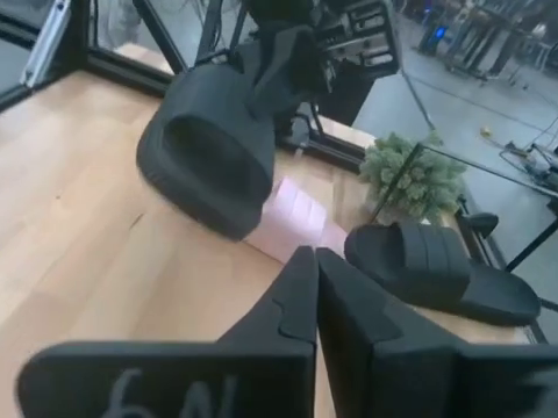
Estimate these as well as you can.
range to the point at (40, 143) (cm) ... 47.3
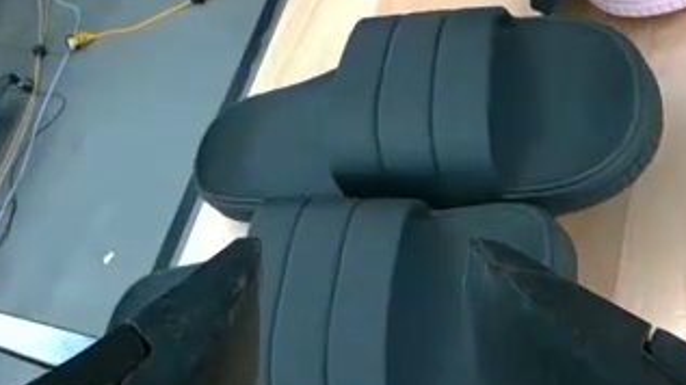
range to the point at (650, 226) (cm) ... 31.5
